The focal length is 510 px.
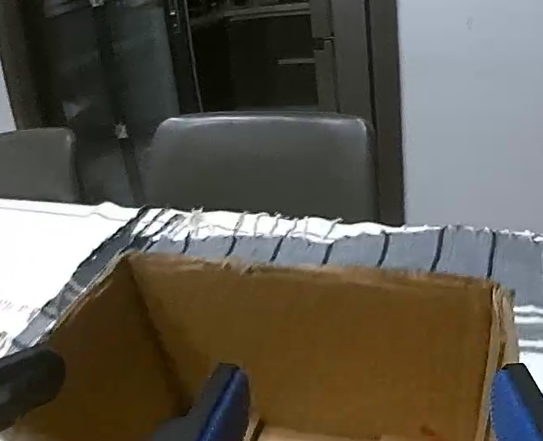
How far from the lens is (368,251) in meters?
0.556

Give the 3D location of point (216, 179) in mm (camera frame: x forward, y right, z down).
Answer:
(740, -81, -59)

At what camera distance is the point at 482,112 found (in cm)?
121.0

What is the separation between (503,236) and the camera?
0.533 meters

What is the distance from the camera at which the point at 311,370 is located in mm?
308

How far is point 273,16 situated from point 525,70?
2488 millimetres

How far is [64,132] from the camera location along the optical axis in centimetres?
85.2

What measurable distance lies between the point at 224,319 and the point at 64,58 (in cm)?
184.5

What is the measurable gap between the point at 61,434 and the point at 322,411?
17.2 cm

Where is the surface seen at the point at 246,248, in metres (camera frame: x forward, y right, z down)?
(0.606, -0.030, 0.033)

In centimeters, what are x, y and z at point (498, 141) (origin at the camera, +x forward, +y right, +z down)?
(122.7, 59.1, -21.5)

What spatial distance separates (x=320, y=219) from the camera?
63.7 centimetres

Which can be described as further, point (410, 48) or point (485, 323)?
point (410, 48)

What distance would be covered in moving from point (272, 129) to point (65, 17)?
1.454 m

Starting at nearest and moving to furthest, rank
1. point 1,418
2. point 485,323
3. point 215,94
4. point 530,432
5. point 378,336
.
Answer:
point 530,432 < point 1,418 < point 485,323 < point 378,336 < point 215,94

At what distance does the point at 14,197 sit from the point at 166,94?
901mm

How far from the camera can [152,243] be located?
0.654m

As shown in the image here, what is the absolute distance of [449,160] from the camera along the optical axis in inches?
51.69

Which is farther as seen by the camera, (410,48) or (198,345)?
(410,48)

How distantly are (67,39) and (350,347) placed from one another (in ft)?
6.155

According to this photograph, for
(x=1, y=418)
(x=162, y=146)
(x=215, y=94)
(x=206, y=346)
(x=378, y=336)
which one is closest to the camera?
(x=1, y=418)

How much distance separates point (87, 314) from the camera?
283mm

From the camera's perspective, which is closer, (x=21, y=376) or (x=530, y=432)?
(x=530, y=432)
